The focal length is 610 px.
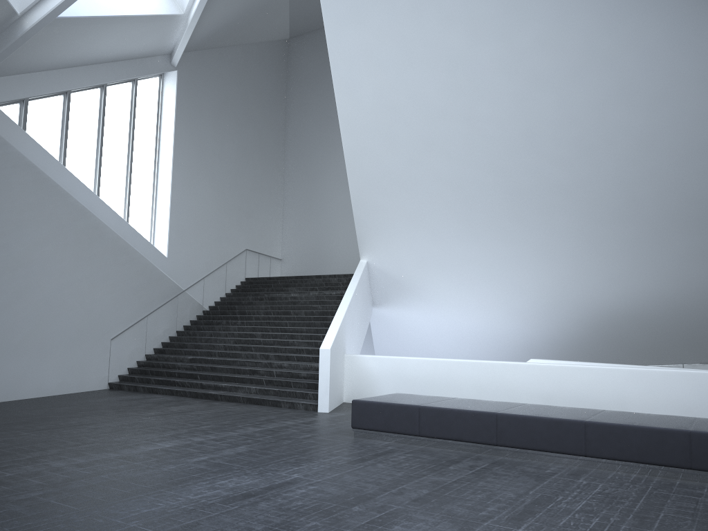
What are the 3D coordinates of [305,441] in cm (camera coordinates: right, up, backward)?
(-70, -257, -896)

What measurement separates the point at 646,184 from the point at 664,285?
2.68 m

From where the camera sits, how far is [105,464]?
23.4 feet

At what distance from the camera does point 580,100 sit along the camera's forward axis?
35.3 ft

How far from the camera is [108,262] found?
15.9 meters

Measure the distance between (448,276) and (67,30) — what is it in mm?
10664

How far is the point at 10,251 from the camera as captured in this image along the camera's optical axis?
12950mm

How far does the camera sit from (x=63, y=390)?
1436cm

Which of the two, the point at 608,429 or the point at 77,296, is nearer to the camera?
the point at 608,429

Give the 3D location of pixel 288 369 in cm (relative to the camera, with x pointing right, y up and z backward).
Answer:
(-156, -248, -1462)

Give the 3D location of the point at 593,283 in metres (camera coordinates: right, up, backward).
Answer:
(5.41, -0.41, -13.83)

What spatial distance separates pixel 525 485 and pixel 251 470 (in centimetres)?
307

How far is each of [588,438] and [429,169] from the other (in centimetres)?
783

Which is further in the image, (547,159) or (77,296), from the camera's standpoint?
(77,296)

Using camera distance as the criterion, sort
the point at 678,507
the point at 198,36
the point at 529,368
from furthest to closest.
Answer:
the point at 198,36, the point at 529,368, the point at 678,507

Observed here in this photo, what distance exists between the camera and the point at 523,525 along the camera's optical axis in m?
5.22

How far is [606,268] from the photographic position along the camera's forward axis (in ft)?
43.6

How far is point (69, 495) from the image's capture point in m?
5.83

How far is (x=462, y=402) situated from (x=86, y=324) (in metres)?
10.1

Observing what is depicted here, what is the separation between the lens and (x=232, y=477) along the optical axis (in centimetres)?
669

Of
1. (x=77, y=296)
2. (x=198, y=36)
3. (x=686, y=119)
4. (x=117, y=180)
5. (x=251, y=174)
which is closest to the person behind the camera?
(x=686, y=119)

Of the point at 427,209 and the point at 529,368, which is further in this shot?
the point at 427,209

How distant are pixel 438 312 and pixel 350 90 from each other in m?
7.40
